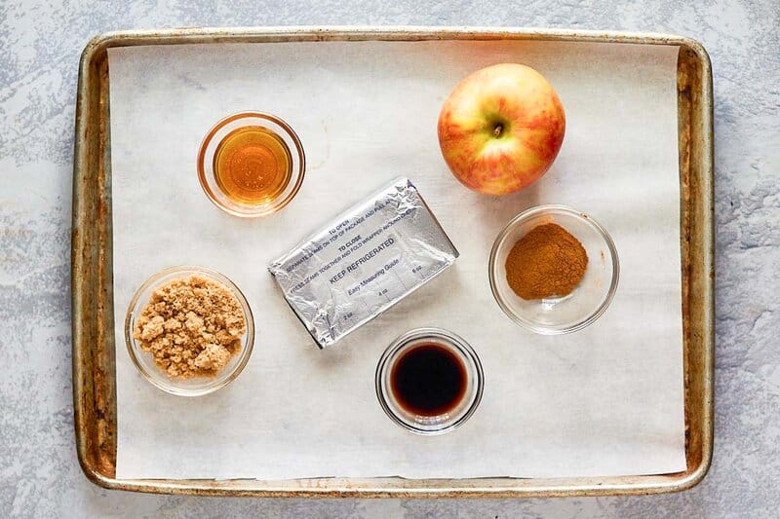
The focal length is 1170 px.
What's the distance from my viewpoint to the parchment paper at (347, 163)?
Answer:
~819mm
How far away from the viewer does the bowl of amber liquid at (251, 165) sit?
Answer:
~832mm
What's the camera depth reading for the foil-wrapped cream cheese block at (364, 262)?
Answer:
~817mm
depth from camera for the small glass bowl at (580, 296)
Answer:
~827mm
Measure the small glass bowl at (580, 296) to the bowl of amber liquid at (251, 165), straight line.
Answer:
~252mm
